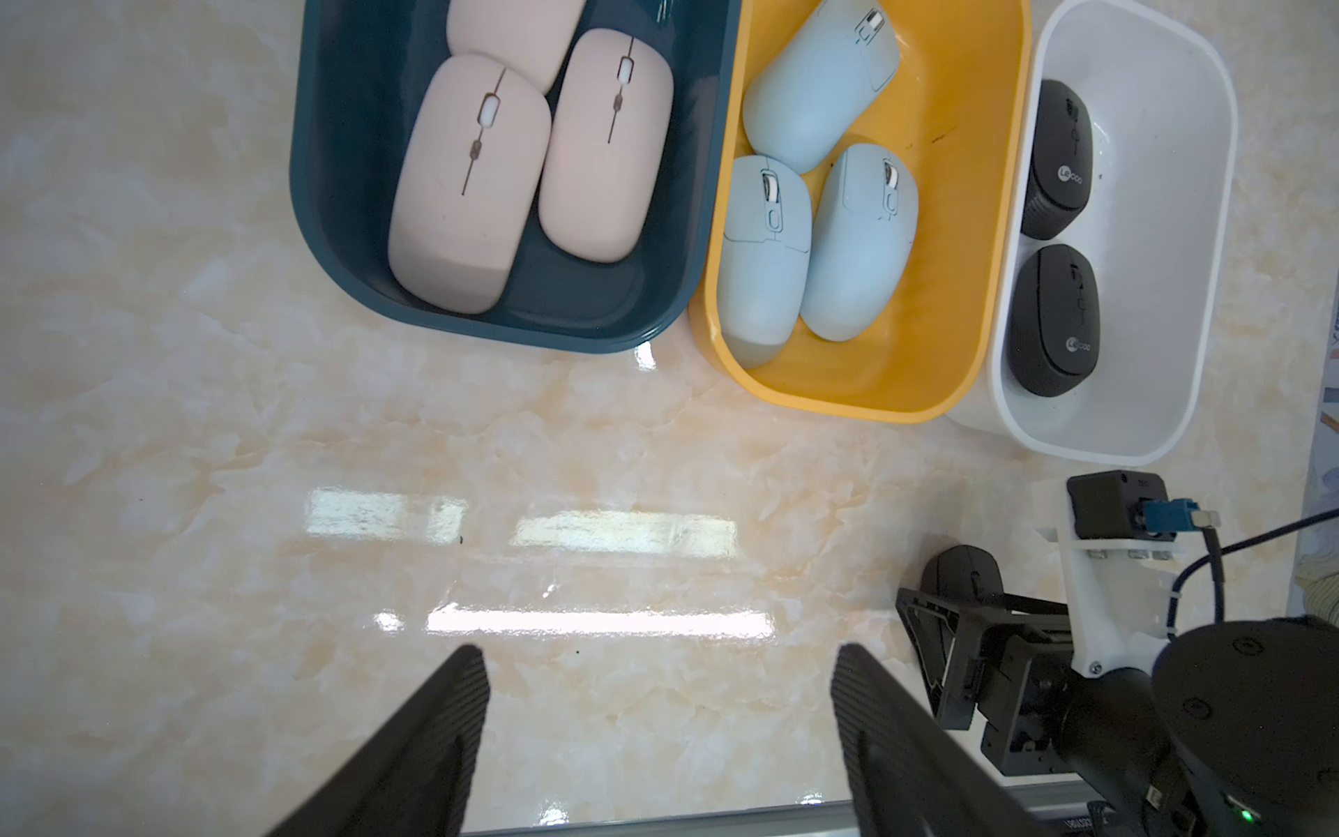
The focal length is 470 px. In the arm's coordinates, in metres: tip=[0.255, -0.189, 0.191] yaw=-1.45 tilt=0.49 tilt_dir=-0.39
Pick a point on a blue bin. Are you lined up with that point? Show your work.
Blue bin: at (574, 303)
Going straight down, the gripper lands at: (584, 489)
Offset right in the image ≈ -0.005 m
Offset up in the image ≈ 0.098 m
Image right, in the arm's axes = (cos(yaw), sin(yaw)) = (cos(-1.45), sin(-1.45)) = (0.121, -0.993)
Image up, in the arm's axes = (-sin(yaw), cos(yaw)) = (0.993, 0.121)
Move = offset right × image right + offset up × image up = -0.005 × (0.121, -0.993) + 0.098 × (0.993, 0.121) = (0.097, 0.017) m
Target = tip + move = (0.255, -0.189) + (0.097, 0.017) = (0.352, -0.172) m
Distance to move = √(0.097² + 0.017²) = 0.098 m
Lined up (within 0.02 m)? 0.098 ≥ 0.02, so no
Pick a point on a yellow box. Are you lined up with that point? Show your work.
Yellow box: at (946, 117)
Going straight down, the gripper lands at: (584, 489)
Offset right in the image ≈ 0.221 m
Offset up in the image ≈ 0.210 m
Image right, in the arm's axes = (cos(yaw), sin(yaw)) = (cos(-1.45), sin(-1.45)) = (0.121, -0.993)
Image up, in the arm's axes = (-sin(yaw), cos(yaw)) = (0.993, 0.121)
Move = offset right × image right + offset up × image up = 0.221 × (0.121, -0.993) + 0.210 × (0.993, 0.121) = (0.235, -0.194) m
Target = tip + move = (0.255, -0.189) + (0.235, -0.194) = (0.490, -0.383) m
Distance to move = √(0.235² + (-0.194)²) = 0.305 m
Lined up (within 0.02 m)? 0.305 ≥ 0.02, so no
